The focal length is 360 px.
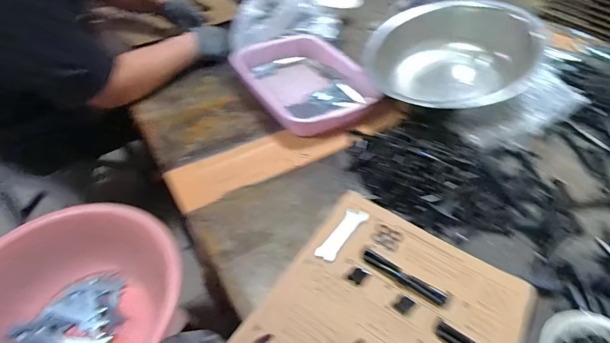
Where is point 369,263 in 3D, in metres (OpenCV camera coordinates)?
(0.095, 0.134, 0.534)

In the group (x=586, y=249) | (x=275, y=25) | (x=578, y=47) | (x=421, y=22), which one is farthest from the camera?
(x=578, y=47)

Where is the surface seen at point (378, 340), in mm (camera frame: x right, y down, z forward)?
(93, 215, 464)

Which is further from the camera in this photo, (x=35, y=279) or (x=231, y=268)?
(x=35, y=279)

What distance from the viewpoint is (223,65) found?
3.067ft

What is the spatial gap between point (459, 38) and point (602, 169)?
1.296 ft

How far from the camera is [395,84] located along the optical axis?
2.889ft

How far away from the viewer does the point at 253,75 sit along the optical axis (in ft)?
2.776

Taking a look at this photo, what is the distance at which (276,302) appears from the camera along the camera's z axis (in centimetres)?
47.8

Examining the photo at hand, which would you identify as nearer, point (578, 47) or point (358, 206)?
point (358, 206)

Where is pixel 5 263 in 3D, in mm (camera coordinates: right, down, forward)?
(-531, 162, 645)

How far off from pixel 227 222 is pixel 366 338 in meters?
0.277

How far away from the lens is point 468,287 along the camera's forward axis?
0.510 meters

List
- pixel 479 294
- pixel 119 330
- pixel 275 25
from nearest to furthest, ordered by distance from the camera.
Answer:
pixel 479 294 → pixel 119 330 → pixel 275 25

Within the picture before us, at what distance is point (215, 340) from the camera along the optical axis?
0.436 metres

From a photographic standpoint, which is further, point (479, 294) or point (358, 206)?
point (358, 206)

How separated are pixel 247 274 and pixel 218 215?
11.9 centimetres

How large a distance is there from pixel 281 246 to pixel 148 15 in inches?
39.52

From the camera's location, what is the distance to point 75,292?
0.710m

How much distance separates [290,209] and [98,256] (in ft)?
1.343

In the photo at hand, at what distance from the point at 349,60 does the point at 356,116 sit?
11.45 inches

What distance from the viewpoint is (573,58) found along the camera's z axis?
3.366ft

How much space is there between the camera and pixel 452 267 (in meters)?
0.535
